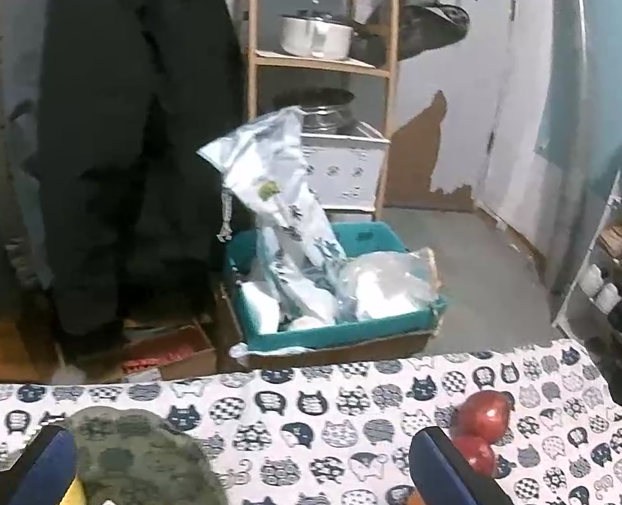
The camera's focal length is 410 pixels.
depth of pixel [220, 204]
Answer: approx. 622 millimeters
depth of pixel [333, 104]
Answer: approx. 880 millimeters
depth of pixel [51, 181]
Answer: approx. 446 millimeters
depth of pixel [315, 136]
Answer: approx. 762 millimeters
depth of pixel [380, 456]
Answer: approx. 407 millimeters
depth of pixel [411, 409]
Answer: approx. 465 millimeters
